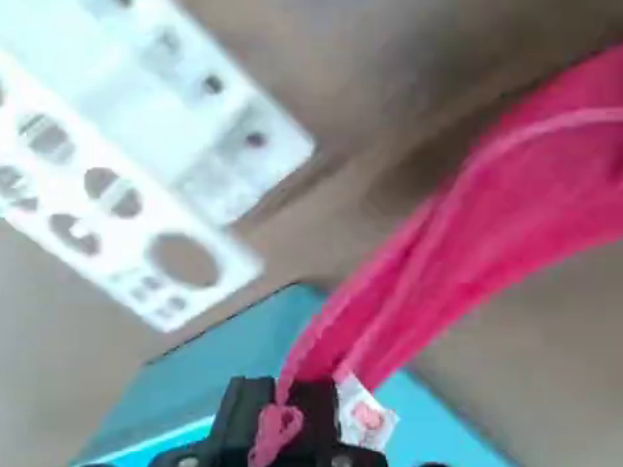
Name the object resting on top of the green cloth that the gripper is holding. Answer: The held cloth is pink, not green, and nothing is resting on it
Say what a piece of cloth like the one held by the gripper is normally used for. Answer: Wiping or cleaning surfaces
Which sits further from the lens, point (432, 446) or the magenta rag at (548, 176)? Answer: Point (432, 446)
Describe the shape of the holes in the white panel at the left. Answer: Most of the larger holes are round or oval.
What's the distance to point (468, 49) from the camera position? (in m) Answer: 0.22m
